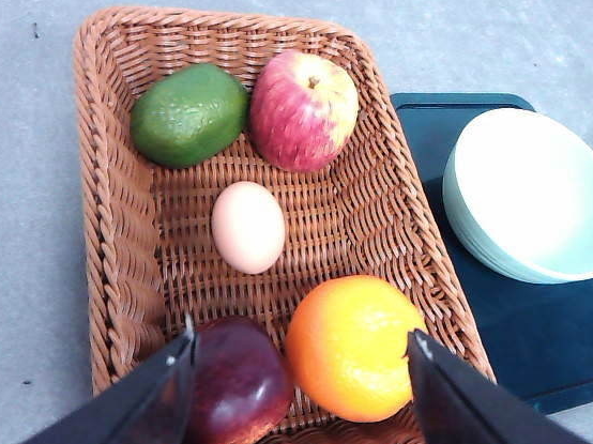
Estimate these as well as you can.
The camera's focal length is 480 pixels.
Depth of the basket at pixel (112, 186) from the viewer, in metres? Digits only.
0.262
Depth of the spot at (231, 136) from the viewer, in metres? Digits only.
0.320
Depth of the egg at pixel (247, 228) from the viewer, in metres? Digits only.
0.281
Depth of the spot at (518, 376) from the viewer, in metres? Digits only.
0.337
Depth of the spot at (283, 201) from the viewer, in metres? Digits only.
0.342
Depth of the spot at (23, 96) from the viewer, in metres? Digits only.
0.338
